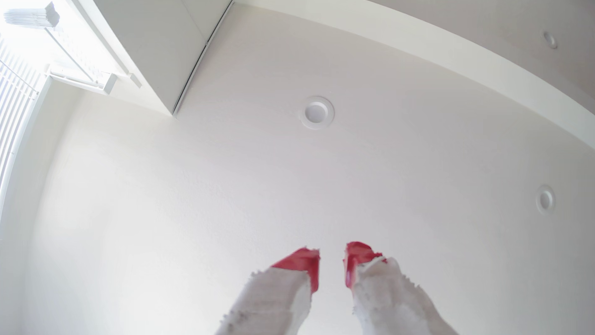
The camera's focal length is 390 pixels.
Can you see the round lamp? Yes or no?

Yes.

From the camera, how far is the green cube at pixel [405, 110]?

Green cube not found.

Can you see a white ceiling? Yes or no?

Yes.

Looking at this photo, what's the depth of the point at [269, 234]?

52.1 cm.

